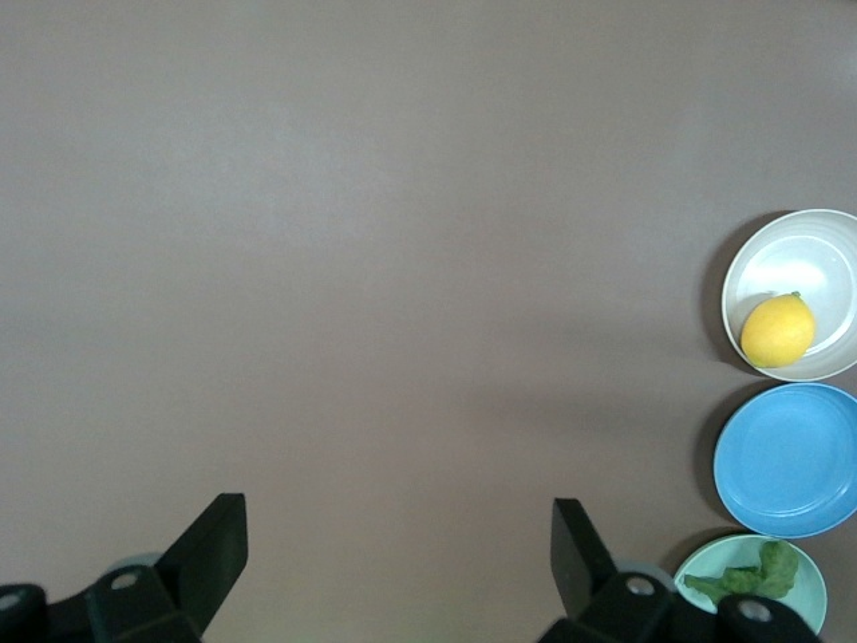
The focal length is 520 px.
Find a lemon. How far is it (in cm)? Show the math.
Position in the image: (777, 332)
Endpoints: (762, 301), (792, 362)
Size in the image = √((792 - 762)² + (362 - 301)²) = 68 px
Physical size ≈ 7.5 cm
Depth = focal length × physical size / size in the image = 520 × 7.5 / 68 = 57.4 cm
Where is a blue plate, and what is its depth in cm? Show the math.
Position in the image: (788, 461)
Endpoints: (784, 385), (784, 537)
Size in the image = 537 - 385 = 152 px
Physical size ≈ 19.3 cm
Depth = focal length × physical size / size in the image = 520 × 19.3 / 152 = 66.0 cm
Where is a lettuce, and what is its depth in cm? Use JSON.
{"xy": [743, 579], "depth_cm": 64.8}
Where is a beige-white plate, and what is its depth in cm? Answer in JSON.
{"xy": [820, 256], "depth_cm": 59.9}
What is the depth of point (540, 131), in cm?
58.7
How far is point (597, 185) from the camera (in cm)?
59.6
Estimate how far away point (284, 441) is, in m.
0.642
